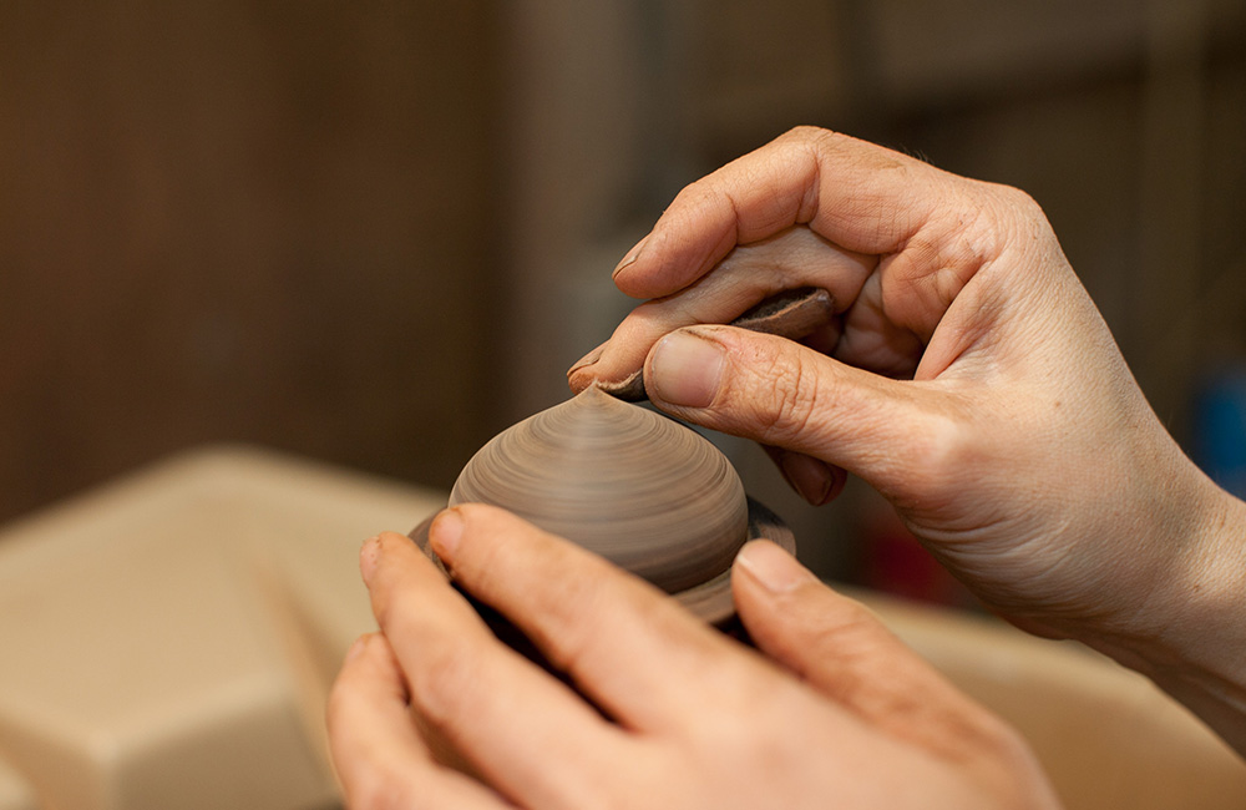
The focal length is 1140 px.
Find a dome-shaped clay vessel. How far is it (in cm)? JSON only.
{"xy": [624, 495], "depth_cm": 21.9}
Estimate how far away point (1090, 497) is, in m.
0.245
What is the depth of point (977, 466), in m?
0.231
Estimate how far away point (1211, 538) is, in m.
0.266
